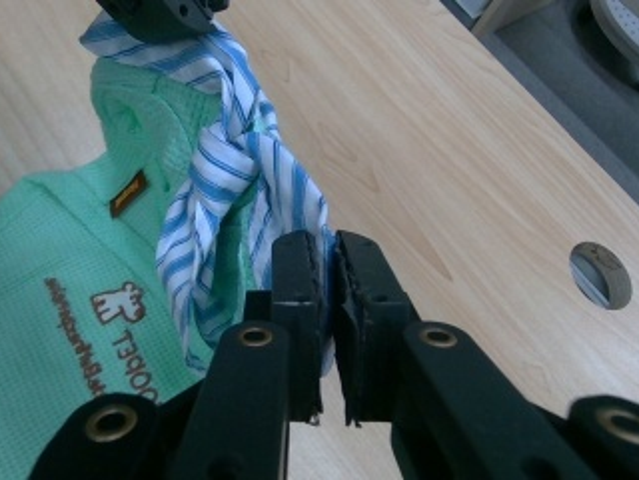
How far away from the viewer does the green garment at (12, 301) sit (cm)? 18.8
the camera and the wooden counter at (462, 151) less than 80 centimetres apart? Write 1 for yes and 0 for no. 1
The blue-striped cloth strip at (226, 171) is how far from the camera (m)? 0.100
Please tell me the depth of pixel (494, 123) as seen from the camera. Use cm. 34.1
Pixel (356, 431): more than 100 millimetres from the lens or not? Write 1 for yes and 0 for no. 1
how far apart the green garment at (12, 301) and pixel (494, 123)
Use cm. 33.4
